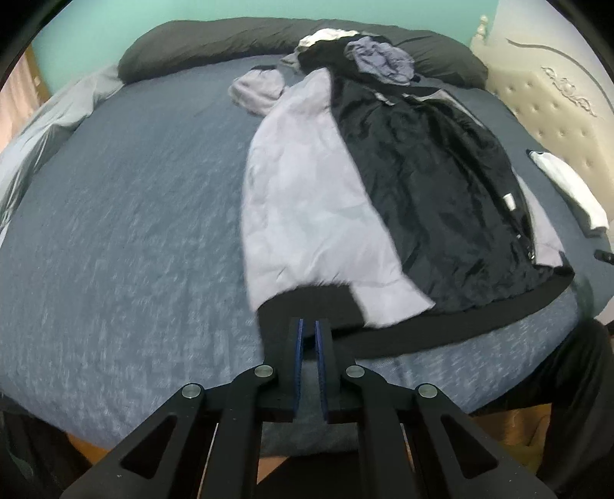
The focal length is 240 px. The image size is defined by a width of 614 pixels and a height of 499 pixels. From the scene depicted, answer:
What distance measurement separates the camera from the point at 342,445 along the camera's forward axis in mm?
164

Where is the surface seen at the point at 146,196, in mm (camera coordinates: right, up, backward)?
(-248, 98, -293)

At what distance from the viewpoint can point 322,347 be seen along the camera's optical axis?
100mm

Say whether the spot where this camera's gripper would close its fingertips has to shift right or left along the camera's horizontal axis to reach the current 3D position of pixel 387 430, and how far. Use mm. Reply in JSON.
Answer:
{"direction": "right", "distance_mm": 23}

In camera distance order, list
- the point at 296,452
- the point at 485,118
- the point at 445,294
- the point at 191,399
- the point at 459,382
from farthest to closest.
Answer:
the point at 485,118 > the point at 445,294 > the point at 459,382 > the point at 296,452 > the point at 191,399

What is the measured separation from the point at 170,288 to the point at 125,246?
4.17 inches

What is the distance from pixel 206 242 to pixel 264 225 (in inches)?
3.17

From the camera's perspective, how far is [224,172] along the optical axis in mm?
328

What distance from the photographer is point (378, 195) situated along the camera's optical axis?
307 millimetres

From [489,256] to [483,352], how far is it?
0.147 metres

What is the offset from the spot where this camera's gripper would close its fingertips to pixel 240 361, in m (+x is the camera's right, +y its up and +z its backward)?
(-0.062, -0.060, -0.070)

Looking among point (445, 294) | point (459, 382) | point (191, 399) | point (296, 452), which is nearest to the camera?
point (191, 399)

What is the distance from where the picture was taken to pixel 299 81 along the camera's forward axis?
1.837 feet

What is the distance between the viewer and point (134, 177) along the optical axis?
1.027 ft

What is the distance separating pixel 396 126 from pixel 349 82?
0.500 feet

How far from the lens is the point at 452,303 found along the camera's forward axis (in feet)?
0.768

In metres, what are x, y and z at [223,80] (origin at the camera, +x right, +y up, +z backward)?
(-0.266, 0.572, -0.555)

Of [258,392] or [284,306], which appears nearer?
[258,392]

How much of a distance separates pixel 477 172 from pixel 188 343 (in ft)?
1.737

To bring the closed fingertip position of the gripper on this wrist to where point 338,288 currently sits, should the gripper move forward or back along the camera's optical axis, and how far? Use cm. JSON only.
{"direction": "forward", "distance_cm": 8.6}

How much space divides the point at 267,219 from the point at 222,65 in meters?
0.887

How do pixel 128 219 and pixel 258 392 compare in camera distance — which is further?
pixel 128 219

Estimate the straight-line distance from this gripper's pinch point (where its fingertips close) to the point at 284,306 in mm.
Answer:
74

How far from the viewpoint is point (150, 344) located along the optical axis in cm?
19.4

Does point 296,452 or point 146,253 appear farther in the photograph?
point 146,253

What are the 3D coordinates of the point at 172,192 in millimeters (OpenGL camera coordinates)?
(-201, 102, -301)

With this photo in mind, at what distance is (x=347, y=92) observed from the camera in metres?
0.402
